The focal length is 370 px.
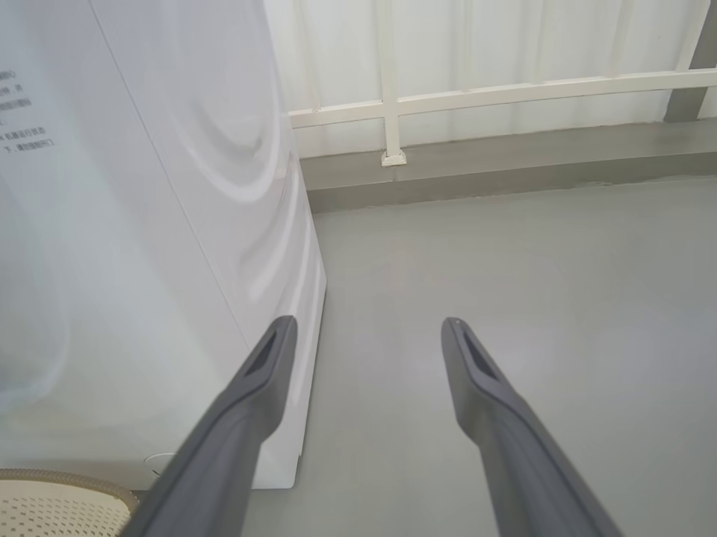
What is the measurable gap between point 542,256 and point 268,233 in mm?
600

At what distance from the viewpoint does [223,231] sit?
324 millimetres

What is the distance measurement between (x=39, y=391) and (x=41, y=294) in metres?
0.127

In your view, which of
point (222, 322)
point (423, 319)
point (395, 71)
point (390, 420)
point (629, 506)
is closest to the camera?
point (222, 322)

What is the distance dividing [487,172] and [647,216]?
0.385 meters

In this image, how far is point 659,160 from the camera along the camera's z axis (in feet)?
3.095

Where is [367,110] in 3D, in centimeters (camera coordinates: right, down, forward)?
(2.8, -44.1, 106.7)

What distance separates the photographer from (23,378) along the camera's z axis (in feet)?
1.105

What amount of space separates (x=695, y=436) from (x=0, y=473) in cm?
82.7

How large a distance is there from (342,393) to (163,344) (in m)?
0.351

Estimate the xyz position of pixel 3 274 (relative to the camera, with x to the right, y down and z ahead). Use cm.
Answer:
(-26.3, 0.4, 26.6)

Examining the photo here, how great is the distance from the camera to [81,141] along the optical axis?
7.37 inches

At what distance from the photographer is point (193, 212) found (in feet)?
0.914

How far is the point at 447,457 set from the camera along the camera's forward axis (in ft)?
1.509

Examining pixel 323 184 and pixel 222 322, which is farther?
pixel 323 184

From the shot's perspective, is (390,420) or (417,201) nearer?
(390,420)

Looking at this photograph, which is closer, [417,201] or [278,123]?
[278,123]

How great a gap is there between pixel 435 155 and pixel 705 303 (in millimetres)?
772

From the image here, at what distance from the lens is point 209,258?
0.966ft

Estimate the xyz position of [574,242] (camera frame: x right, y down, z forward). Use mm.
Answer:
(472, -56, 802)

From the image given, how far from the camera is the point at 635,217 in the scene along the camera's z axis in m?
0.842

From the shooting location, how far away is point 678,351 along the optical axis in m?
0.531

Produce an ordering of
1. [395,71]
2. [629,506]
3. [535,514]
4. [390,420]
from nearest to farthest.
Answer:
[535,514], [629,506], [390,420], [395,71]
